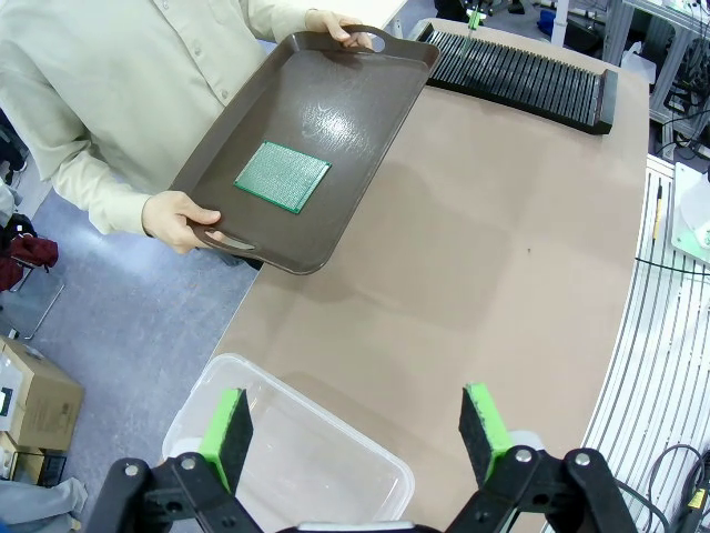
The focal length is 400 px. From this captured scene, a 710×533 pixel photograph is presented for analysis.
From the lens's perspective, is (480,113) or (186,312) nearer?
(480,113)

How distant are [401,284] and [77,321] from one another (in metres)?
1.996

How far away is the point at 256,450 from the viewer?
1.867ft

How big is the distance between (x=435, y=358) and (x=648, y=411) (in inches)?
17.77

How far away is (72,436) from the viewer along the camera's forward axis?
61.13 inches

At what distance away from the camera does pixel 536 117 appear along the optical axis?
2.297 feet

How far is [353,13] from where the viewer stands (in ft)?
3.097

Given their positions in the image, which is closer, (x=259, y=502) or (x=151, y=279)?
(x=259, y=502)

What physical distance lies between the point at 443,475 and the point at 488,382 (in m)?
0.150

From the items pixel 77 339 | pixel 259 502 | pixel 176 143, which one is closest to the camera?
pixel 259 502

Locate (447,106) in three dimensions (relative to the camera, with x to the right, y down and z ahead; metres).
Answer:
(0.185, -0.335, 0.748)

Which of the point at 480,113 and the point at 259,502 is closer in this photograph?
the point at 259,502

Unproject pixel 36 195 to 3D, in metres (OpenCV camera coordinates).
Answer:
(-2.445, -0.581, 2.329)

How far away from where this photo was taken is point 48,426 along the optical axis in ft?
4.581

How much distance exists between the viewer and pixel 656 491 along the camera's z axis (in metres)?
0.513

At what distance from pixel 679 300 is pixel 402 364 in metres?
0.606

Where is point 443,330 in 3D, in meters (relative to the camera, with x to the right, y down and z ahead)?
(0.131, 0.087, 0.588)

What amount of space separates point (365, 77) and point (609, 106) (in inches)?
19.05

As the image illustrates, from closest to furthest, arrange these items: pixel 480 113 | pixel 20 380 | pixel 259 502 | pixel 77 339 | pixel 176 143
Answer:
pixel 259 502 < pixel 176 143 < pixel 480 113 < pixel 20 380 < pixel 77 339

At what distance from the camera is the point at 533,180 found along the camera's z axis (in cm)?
65.1

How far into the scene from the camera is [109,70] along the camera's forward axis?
0.444m

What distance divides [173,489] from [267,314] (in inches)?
22.70

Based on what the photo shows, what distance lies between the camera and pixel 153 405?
1.534m
